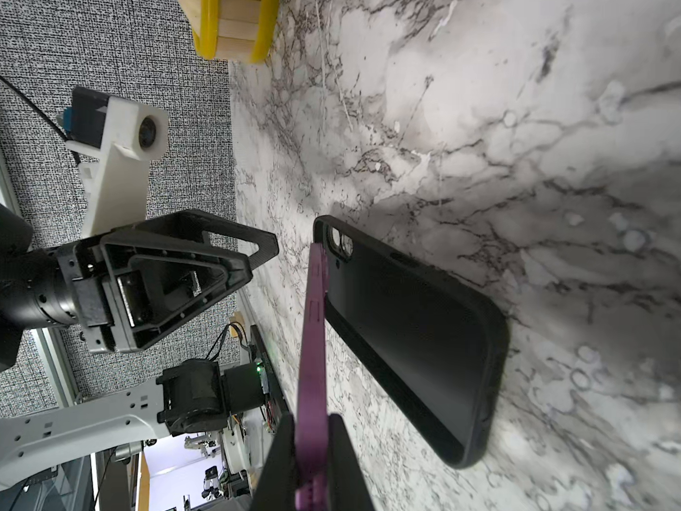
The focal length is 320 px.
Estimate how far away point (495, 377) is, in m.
0.116
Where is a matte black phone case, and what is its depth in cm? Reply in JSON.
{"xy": [424, 330], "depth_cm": 14.4}
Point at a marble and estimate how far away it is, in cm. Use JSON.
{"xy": [536, 124], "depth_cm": 9.7}
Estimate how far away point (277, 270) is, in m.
0.395
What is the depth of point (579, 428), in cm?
9.5
